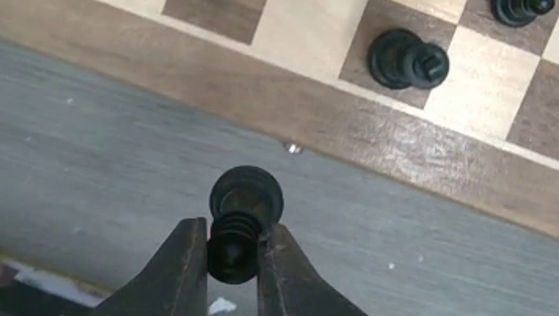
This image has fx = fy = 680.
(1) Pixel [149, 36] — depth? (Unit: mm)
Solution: 219
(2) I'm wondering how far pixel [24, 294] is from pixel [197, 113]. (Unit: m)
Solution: 0.088
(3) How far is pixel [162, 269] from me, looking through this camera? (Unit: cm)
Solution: 11.0
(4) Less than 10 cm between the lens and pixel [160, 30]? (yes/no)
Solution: No.
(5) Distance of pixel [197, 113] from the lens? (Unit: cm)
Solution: 25.0
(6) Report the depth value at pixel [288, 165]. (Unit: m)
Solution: 0.256
